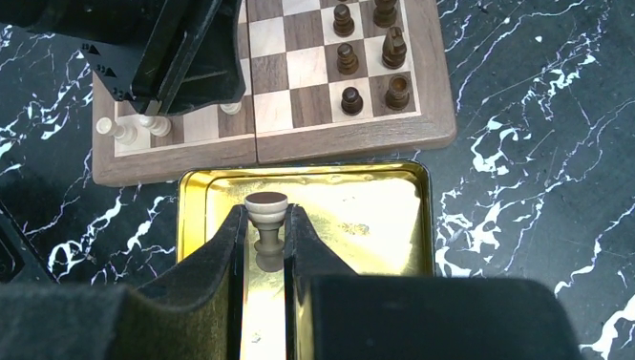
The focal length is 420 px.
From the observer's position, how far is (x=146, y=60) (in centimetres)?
17.9

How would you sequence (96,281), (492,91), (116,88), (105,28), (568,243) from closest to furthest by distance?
(105,28) → (116,88) → (568,243) → (492,91) → (96,281)

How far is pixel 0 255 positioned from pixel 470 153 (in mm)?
412

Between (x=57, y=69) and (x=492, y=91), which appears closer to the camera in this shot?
(x=492, y=91)

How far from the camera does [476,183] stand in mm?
308

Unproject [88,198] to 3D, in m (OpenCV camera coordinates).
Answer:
(-0.204, 0.016, 0.355)

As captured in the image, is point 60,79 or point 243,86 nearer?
point 243,86

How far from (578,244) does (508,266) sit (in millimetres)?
48

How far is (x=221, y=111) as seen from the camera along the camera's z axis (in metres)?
0.32

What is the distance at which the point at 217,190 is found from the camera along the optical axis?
0.33m

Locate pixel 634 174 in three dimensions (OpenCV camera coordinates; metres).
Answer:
(0.215, -0.004, 0.294)

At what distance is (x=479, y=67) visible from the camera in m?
0.32

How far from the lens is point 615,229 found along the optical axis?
0.954ft

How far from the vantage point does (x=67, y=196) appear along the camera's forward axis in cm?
35.9

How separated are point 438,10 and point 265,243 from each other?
0.27 meters

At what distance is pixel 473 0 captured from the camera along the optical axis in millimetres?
326

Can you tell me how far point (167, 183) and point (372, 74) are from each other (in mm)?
191

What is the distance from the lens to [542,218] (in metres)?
0.30

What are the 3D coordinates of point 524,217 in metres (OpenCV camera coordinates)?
(0.145, 0.026, 0.300)

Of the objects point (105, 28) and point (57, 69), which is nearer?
point (105, 28)

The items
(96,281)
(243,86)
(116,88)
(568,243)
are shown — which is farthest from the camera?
(96,281)

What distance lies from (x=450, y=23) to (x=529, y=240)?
6.79 inches

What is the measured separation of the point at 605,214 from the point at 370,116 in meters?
0.17
